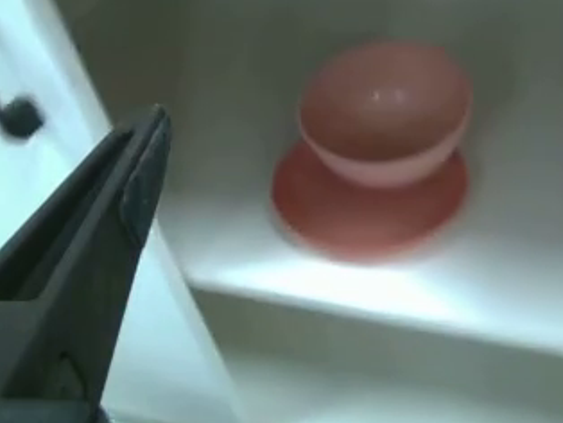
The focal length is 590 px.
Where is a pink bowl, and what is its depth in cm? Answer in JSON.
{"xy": [384, 106], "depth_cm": 53.5}
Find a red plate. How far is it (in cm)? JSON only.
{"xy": [364, 223], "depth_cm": 46.5}
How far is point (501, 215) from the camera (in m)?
0.47
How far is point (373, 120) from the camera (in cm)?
53.8
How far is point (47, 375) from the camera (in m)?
0.07
